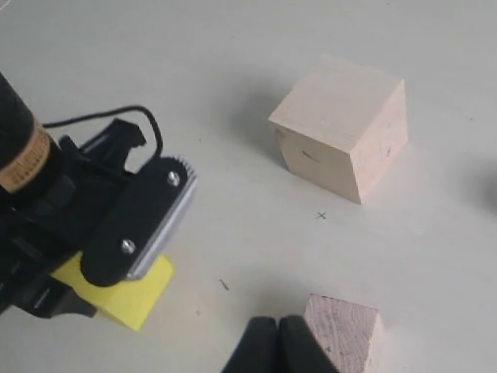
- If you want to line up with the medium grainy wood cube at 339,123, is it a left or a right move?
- right
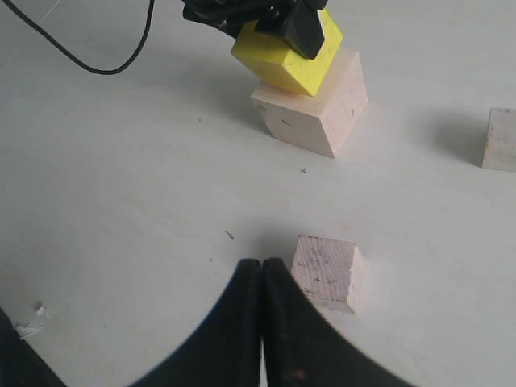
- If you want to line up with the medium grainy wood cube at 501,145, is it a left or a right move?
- right
